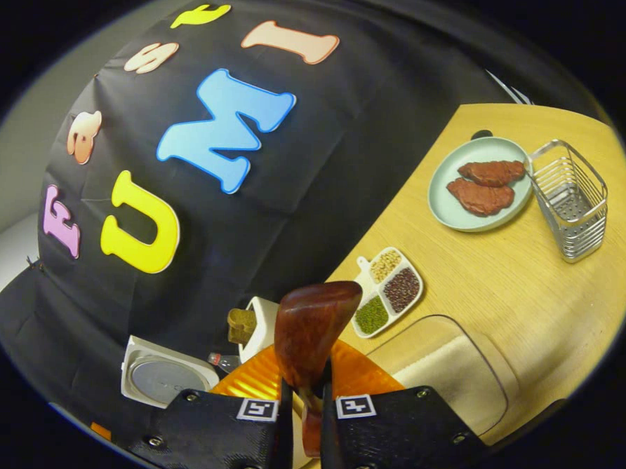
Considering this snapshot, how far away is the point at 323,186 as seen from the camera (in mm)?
596

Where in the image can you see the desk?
(498, 288)

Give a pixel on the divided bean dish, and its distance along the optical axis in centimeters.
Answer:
(389,290), 38.0 centimeters

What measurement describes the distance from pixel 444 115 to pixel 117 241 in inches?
45.76

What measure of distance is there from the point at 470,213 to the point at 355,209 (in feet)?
1.144

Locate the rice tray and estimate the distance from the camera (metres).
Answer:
(450, 378), 0.179 metres

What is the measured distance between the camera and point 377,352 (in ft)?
1.035

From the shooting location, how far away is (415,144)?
555 millimetres

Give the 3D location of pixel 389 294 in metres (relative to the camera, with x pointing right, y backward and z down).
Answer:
(0.138, -0.375, 0.119)

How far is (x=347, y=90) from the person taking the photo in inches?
19.55

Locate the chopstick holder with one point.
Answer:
(574,197)

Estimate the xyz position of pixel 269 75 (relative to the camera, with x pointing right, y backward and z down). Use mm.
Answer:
(-115, -471, -504)

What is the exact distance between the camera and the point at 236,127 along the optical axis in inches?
20.56

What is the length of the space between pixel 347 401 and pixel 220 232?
2.054 feet

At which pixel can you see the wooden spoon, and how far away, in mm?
(310, 336), 76 mm

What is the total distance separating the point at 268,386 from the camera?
7.7 cm

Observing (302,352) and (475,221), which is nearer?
(302,352)

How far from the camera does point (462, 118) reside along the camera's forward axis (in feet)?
1.364

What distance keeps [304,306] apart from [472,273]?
29.7 cm

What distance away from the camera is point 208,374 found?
38.3 cm

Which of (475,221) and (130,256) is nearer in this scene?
(475,221)

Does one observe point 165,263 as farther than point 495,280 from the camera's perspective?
Yes
